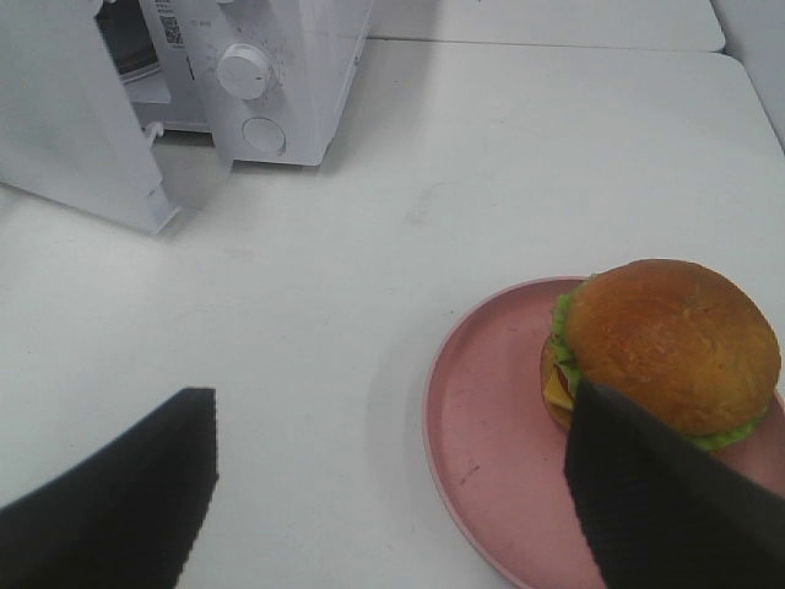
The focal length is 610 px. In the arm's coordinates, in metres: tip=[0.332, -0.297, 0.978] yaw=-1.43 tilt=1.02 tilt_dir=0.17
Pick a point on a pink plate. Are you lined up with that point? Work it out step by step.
Pink plate: pixel (491, 454)
Going straight down, the gripper lands: below the image
Error right in the image: about 0.057 m
Error up in the image: about 0.089 m
Image right, in the arm's axes = (cos(yaw), sin(yaw)) = (cos(-1.43), sin(-1.43)) = (0.140, -0.990)
Image up, in the arm's axes = (-sin(yaw), cos(yaw)) = (0.990, 0.140)
Move = error right * image right + error up * image up = 0.057 * (0.140, -0.990) + 0.089 * (0.990, 0.140) = (0.096, -0.044) m
New position = tip + move = (0.332, -0.297) + (0.096, -0.044) = (0.428, -0.341) m
Distance to move = sqrt(0.096^2 + (-0.044)^2) = 0.106 m
Lined up (within 0.02 m)? 0.106 >= 0.02, so no
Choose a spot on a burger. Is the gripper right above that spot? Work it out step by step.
Burger: pixel (669, 344)
Going straight down, the gripper lands: below the image
Error right in the image: about 0.137 m
Error up in the image: about 0.109 m
Image right, in the arm's axes = (cos(yaw), sin(yaw)) = (cos(-1.43), sin(-1.43)) = (0.140, -0.990)
Image up, in the arm's axes = (-sin(yaw), cos(yaw)) = (0.990, 0.140)
Move = error right * image right + error up * image up = 0.137 * (0.140, -0.990) + 0.109 * (0.990, 0.140) = (0.127, -0.120) m
New position = tip + move = (0.332, -0.297) + (0.127, -0.120) = (0.459, -0.417) m
Distance to move = sqrt(0.127^2 + (-0.120)^2) = 0.175 m
Lined up (within 0.02 m)? 0.175 >= 0.02, so no
